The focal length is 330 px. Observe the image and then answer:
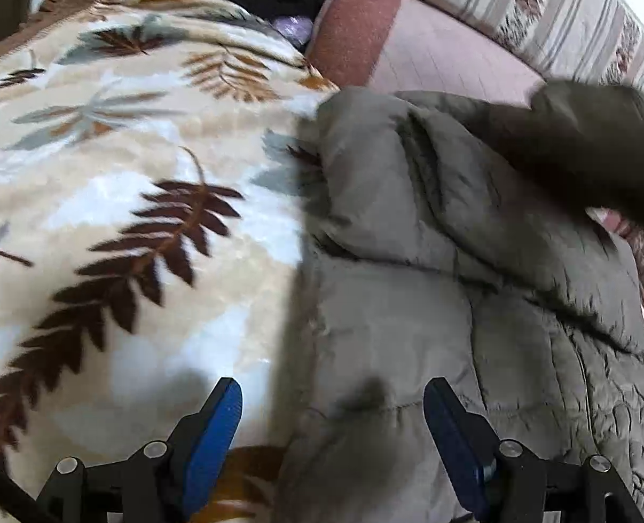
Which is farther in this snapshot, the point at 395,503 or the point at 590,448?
the point at 590,448

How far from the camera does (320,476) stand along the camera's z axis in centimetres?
10.4

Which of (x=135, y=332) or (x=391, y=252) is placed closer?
(x=135, y=332)

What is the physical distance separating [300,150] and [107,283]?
0.668 feet

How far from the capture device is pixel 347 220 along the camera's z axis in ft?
0.61

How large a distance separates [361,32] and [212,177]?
38.4cm

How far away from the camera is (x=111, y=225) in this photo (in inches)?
6.12

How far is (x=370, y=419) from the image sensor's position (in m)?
0.12

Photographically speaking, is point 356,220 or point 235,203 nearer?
point 356,220

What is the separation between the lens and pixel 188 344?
14.6cm

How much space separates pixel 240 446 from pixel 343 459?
0.162ft

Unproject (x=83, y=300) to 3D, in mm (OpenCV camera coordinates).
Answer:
(-120, 16, 132)

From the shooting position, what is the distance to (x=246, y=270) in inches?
7.20

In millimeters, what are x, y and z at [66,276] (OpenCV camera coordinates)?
(-132, 3, 132)

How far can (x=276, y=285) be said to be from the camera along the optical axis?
187 mm

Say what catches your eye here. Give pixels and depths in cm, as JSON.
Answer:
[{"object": "olive-grey padded jacket", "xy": [444, 368], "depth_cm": 15.5}, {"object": "leaf-patterned blanket", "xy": [96, 208], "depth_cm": 15.4}]

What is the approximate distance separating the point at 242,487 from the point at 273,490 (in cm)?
1.4

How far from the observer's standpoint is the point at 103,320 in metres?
0.13
